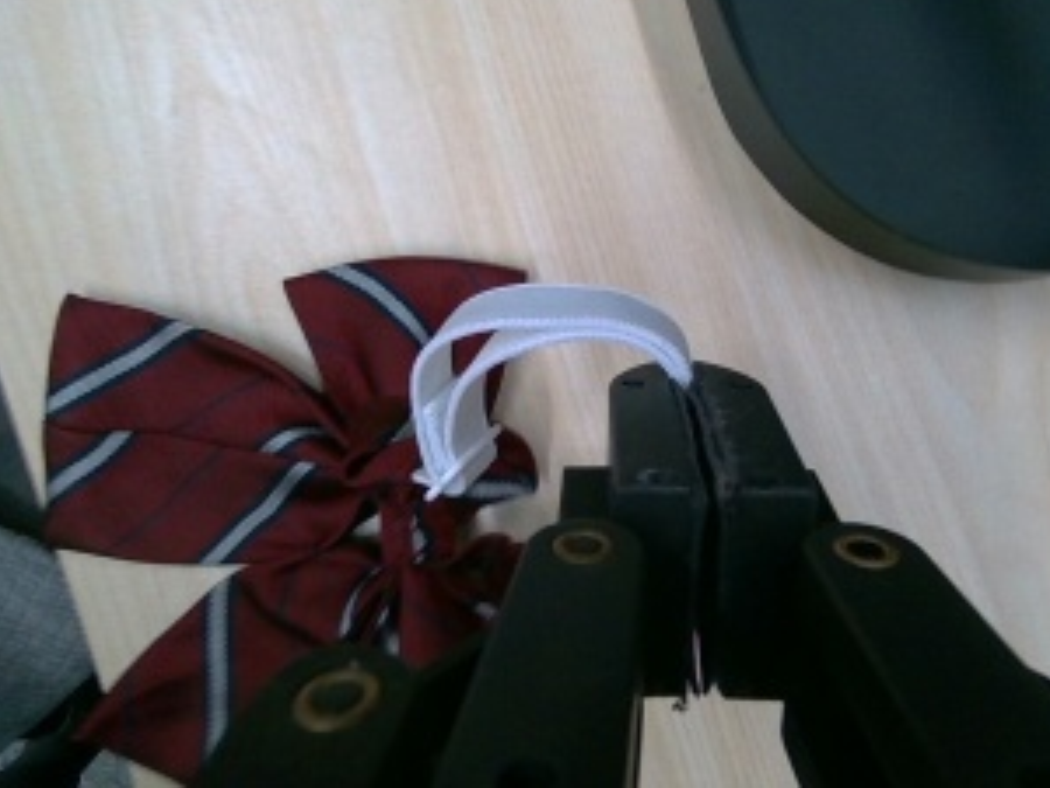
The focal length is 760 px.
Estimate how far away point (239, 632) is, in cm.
18.7
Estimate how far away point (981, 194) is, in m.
0.193
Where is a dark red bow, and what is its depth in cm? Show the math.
Pixel: (222, 464)
Endpoints: (66, 546), (531, 489)
Size in the image = √((531 - 66)² + (546 - 489)²) = 468 px
True size ≈ 11.7 cm
Depth = focal length × true size / size in the image = 760 × 11.7 / 468 = 19.0 cm
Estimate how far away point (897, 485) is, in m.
0.198
